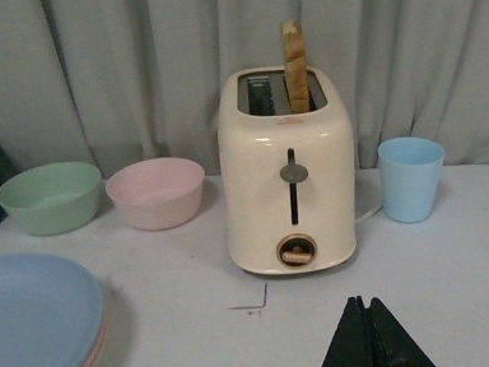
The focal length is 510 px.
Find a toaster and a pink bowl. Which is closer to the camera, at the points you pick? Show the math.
Toaster: at (285, 162), depth ≈ 44.8 cm
Pink bowl: at (155, 207), depth ≈ 58.0 cm
Depths: 44.8 < 58.0
Answer: toaster
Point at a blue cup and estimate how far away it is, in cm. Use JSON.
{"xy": [405, 193], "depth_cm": 57.6}
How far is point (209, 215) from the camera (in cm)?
62.8
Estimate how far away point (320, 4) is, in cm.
56.9
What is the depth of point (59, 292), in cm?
48.7
